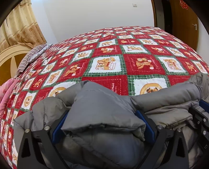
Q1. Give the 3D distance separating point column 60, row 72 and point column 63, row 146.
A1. 9.3 in

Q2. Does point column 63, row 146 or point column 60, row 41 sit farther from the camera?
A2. Point column 60, row 41

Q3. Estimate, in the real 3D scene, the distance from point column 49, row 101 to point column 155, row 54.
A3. 11.8 in

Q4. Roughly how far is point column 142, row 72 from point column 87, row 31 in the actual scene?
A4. 72.8 in

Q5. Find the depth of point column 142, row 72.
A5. 5.9 in

